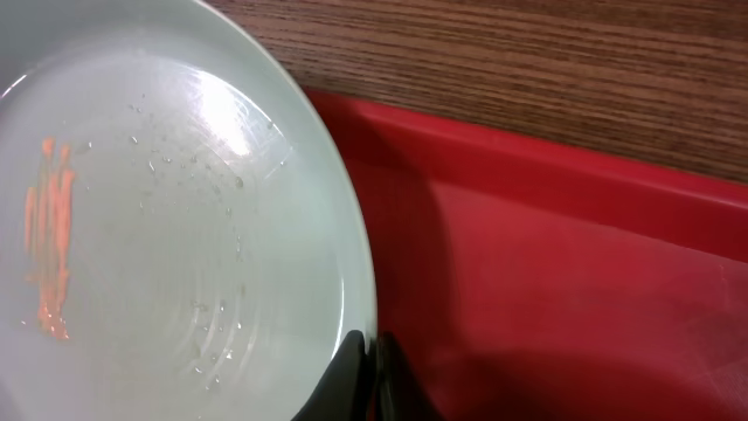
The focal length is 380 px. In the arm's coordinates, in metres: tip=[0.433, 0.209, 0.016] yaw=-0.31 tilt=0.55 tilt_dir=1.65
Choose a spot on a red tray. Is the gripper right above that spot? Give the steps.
Red tray: at (559, 252)
Going straight down, the gripper lands at: (386, 327)
Offset right in the picture ≈ 0.049 m
Offset up in the picture ≈ 0.024 m
Picture right, in the arm's axes = (cos(yaw), sin(yaw)) = (cos(-0.31), sin(-0.31)) = (0.952, -0.305)
Picture up, in the arm's axes = (-sin(yaw), cos(yaw)) = (0.305, 0.952)
Move = offset right × picture right + offset up × picture up = 0.049 × (0.952, -0.305) + 0.024 × (0.305, 0.952) = (0.054, 0.008) m
Target = tip + move = (0.433, 0.209) + (0.054, 0.008) = (0.487, 0.217) m
Distance to move = √(0.054² + 0.008²) = 0.055 m
Lined up (within 0.02 m)? 0.055 ≥ 0.02, so no
